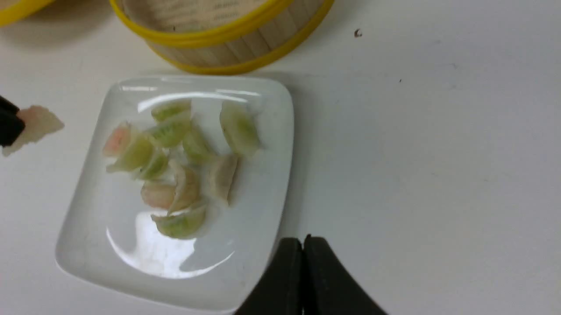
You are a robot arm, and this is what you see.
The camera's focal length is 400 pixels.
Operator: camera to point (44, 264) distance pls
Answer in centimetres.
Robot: Around 44.1 cm.
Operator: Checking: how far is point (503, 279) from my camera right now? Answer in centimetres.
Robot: Point (503, 279) sits about 31.1 cm away.
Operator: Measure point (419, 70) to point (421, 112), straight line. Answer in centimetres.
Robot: About 4.5 cm.
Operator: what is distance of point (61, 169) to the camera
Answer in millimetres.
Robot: I'd say 475 mm.
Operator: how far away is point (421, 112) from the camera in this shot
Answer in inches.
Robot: 14.6 in from the camera.
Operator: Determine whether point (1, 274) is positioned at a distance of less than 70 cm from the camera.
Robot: yes
